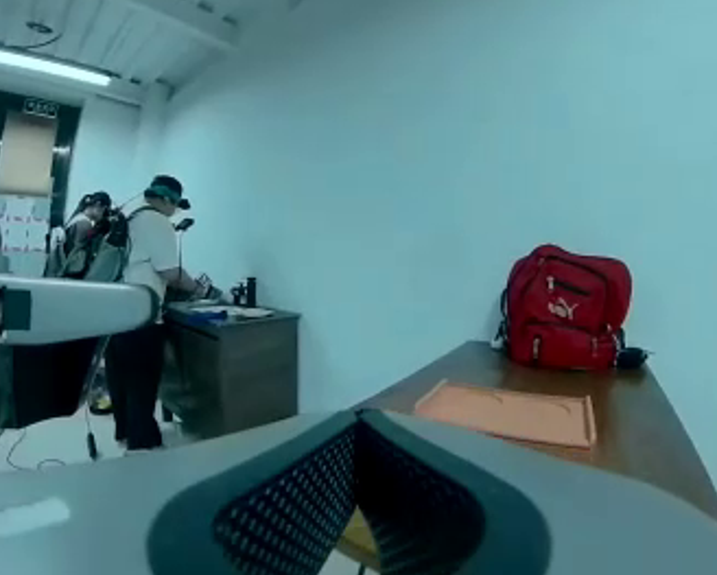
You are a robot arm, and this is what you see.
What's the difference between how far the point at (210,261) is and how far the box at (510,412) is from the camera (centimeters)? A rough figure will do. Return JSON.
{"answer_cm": 175}
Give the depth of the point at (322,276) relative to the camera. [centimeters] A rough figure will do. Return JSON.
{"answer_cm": 159}
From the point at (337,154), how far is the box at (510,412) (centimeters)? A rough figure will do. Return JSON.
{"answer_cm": 138}
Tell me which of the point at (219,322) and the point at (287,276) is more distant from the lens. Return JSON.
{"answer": "point at (287,276)"}
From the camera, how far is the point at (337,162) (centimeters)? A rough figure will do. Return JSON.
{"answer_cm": 151}
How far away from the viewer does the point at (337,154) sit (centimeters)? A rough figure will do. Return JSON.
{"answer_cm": 150}
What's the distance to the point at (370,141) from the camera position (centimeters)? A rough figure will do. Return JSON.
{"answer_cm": 139}
